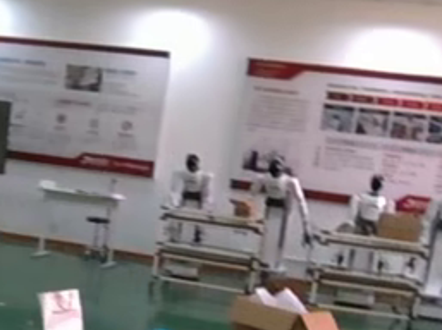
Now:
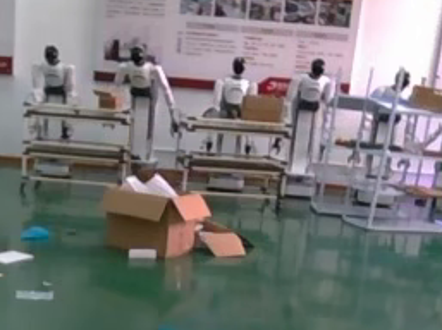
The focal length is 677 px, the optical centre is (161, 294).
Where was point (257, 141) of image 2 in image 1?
[390, 259]
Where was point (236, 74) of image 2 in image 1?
[373, 191]
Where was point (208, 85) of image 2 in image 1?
[344, 199]
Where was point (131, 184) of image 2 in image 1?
[260, 296]
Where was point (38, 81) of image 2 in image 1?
[177, 186]
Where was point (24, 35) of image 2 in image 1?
[168, 142]
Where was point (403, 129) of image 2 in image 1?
out of view
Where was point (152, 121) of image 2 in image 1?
[284, 230]
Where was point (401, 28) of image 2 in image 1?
out of view
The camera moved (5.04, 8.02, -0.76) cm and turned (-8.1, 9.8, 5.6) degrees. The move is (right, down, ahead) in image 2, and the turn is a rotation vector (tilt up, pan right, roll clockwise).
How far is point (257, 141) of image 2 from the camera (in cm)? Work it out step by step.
In image 1: (390, 259)
Lens distortion: small
Corrected for the turn = (390, 259) rotated by (8.1, -9.8, -5.6) degrees = (261, 149)
Shift in y = 149 − 141 = 8 px, too small to triangulate
Depth ≈ 720.9 cm
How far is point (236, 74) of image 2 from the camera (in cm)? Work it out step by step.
In image 1: (373, 191)
Lens distortion: small
Corrected for the turn = (373, 191) rotated by (8.1, -9.8, -5.6) degrees = (241, 81)
Shift in y = 81 − 74 = 7 px, too small to triangulate
Depth ≈ 750.5 cm
